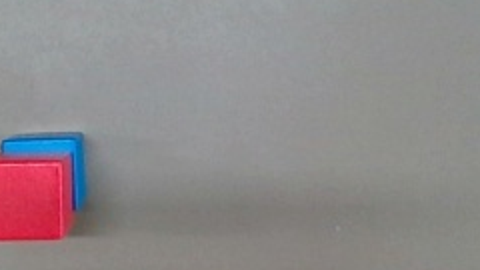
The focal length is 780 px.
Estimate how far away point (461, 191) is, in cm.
55.6
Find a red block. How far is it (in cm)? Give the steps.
Position in the image: (29, 205)
Endpoints: (27, 157), (27, 239)
Span in the image = 239 - 157 = 82 px
Real span ≈ 4.9 cm
Depth = focal length * real span / span in the image = 780 * 4.9 / 82 = 46.6 cm
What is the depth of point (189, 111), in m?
0.551
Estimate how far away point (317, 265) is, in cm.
56.4
